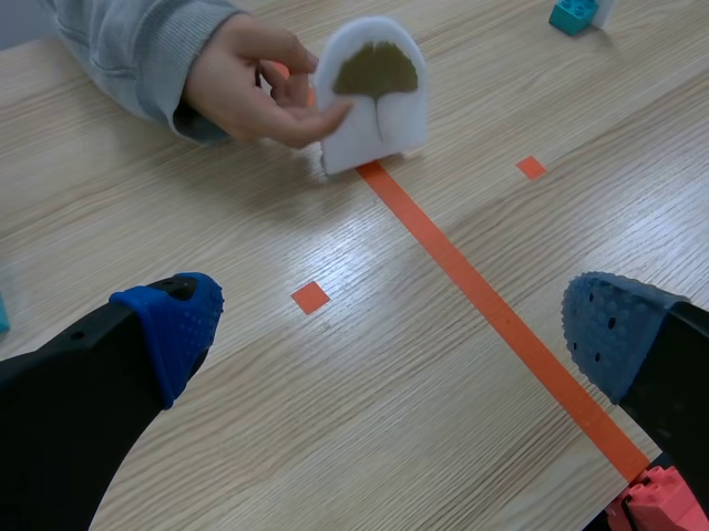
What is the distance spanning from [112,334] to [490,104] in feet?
1.25

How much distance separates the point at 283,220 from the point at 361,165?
0.08m

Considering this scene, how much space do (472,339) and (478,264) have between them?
56mm

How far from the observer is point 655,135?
0.37 m

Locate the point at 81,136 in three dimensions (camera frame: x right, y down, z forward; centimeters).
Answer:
(-23.3, -11.6, 36.3)

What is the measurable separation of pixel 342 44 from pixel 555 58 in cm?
24.3

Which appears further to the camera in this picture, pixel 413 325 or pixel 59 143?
pixel 59 143

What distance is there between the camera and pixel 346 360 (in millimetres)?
285

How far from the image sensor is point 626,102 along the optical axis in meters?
0.39

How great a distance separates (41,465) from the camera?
63 millimetres

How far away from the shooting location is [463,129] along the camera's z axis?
370mm

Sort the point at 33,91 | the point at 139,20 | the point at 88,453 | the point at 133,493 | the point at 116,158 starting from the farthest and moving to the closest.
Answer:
the point at 33,91 > the point at 116,158 > the point at 139,20 > the point at 133,493 > the point at 88,453

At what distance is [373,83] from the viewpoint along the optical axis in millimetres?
299

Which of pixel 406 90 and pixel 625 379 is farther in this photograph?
pixel 406 90

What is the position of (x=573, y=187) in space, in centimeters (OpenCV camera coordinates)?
(17.1, -6.9, 34.5)

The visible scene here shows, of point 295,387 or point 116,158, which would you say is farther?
point 116,158

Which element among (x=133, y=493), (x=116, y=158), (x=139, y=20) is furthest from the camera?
(x=116, y=158)

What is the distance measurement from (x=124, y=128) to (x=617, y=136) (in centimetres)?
42.0

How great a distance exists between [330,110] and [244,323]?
0.16 metres

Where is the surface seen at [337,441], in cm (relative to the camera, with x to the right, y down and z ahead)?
(-1.3, 10.2, 26.3)

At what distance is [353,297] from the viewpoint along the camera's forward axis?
0.30m

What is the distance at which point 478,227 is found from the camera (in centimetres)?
32.9

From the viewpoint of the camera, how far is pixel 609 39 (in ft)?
1.38
